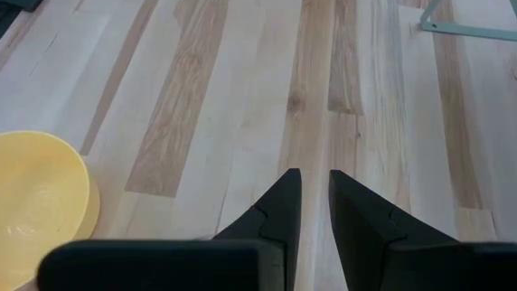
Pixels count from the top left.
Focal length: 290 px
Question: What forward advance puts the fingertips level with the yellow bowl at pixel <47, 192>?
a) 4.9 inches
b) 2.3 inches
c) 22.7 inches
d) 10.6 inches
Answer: a) 4.9 inches

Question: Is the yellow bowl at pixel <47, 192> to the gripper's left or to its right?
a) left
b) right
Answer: a) left

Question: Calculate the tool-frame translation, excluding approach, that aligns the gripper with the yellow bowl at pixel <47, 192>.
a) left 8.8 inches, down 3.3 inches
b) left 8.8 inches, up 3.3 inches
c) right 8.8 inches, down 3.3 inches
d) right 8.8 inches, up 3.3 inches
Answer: a) left 8.8 inches, down 3.3 inches

